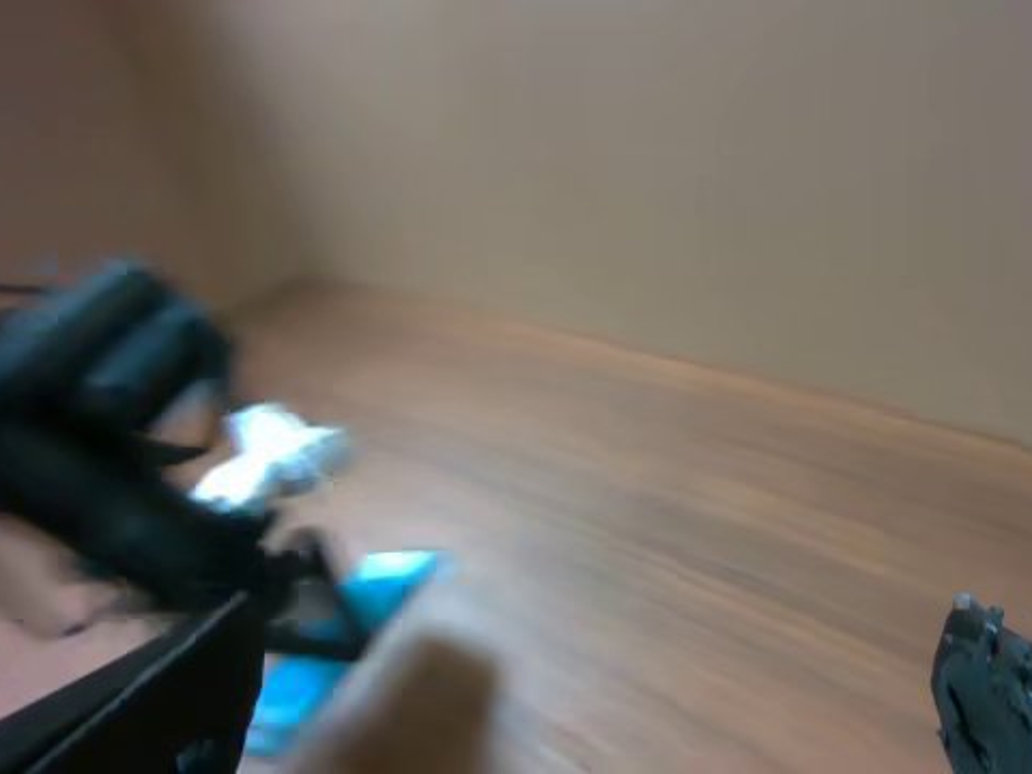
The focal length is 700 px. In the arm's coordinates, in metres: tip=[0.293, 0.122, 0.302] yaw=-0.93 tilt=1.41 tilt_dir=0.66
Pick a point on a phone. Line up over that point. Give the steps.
Phone: at (388, 577)
Spot straight below the gripper: below the image
Offset right in the image ≈ -0.148 m
Offset up in the image ≈ 0.203 m
Image right, in the arm's axes = (cos(yaw), sin(yaw)) = (cos(-0.93), sin(-0.93)) = (0.598, -0.802)
Image up, in the arm's axes = (-sin(yaw), cos(yaw)) = (0.802, 0.598)
Move = offset right × image right + offset up × image up = -0.148 × (0.598, -0.802) + 0.203 × (0.802, 0.598) = (0.074, 0.240) m
New position = tip + move = (0.293, 0.122) + (0.074, 0.240) = (0.367, 0.362) m
Distance to move = √(0.074² + 0.240²) = 0.251 m
Lined up before moving (within 0.02 m)? 0.251 ≥ 0.02, so no
